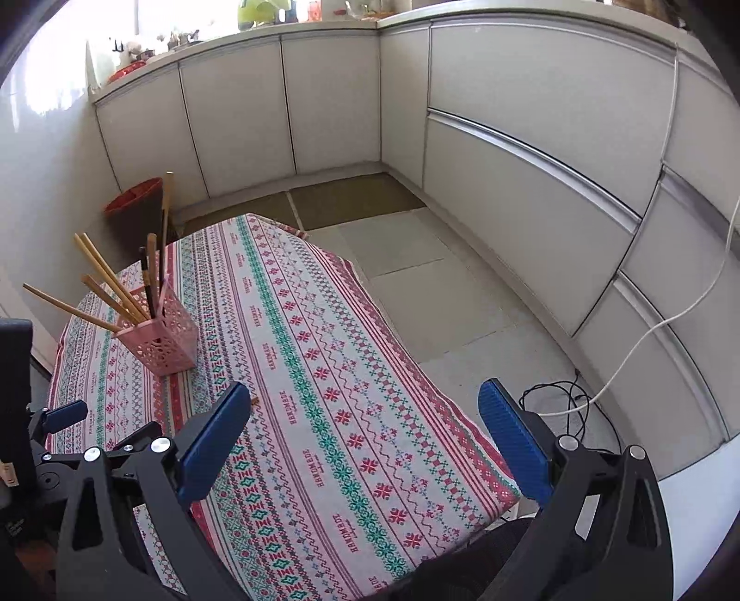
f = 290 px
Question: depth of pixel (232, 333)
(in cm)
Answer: Approx. 34.5 cm.

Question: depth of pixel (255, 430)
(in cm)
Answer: Approx. 25.9 cm.

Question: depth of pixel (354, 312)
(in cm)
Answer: Approx. 36.4 cm.

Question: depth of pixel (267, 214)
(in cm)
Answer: Approx. 106.7 cm.

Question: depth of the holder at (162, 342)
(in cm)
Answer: Approx. 26.1 cm.

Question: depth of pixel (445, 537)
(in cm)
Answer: Approx. 18.3 cm.

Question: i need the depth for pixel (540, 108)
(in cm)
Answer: Approx. 38.8 cm.

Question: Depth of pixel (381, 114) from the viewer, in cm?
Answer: Approx. 105.0 cm.

